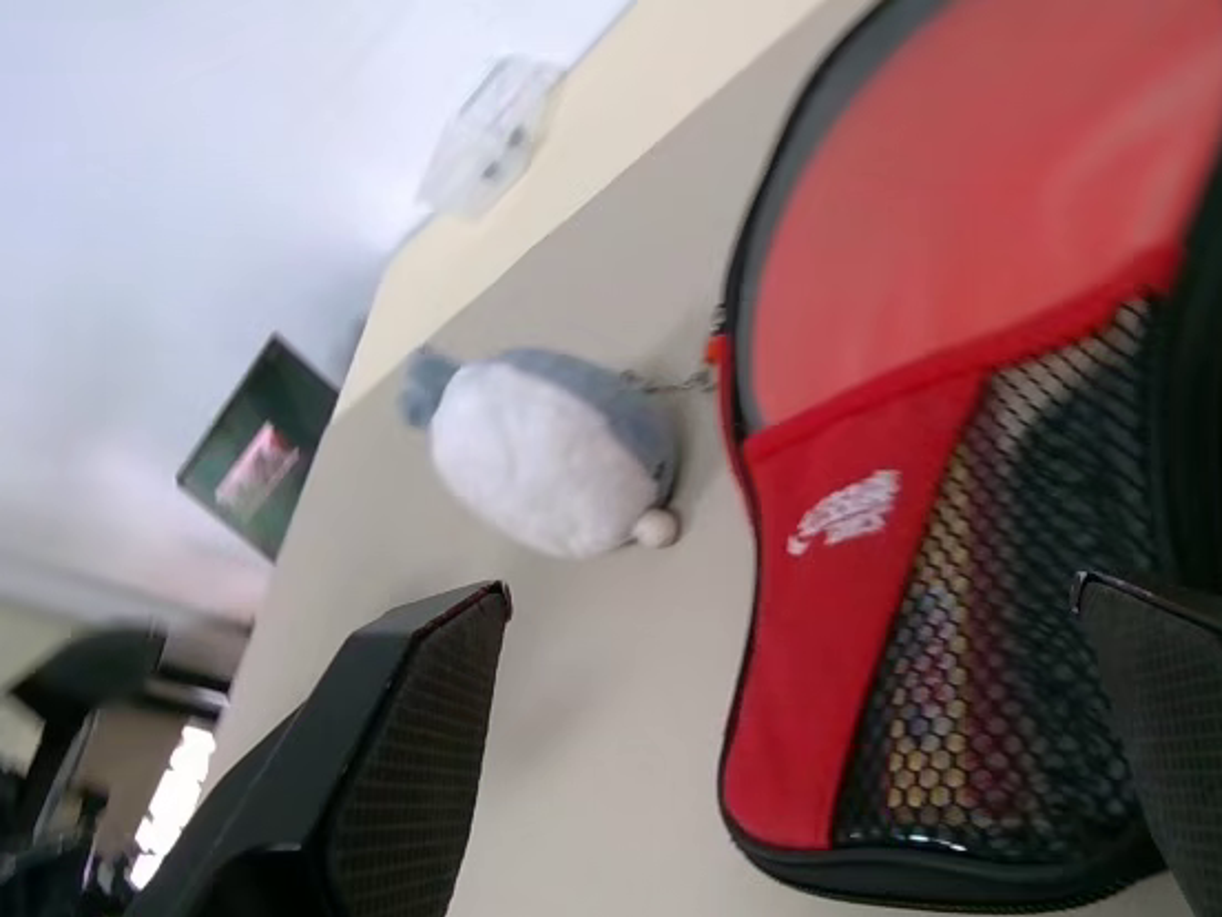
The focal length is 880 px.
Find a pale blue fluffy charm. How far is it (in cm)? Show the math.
Location: (554, 448)
Edges: (433, 451), (677, 456)
Apparent size = sqrt((677 - 433)**2 + (456 - 451)**2) = 244 px
Physical size ~ 8.4 cm
Distance = focal length * physical size / apparent size = 880 * 8.4 / 244 = 30.3 cm
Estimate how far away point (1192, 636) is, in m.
0.081
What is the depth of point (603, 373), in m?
0.296
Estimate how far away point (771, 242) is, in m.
0.304
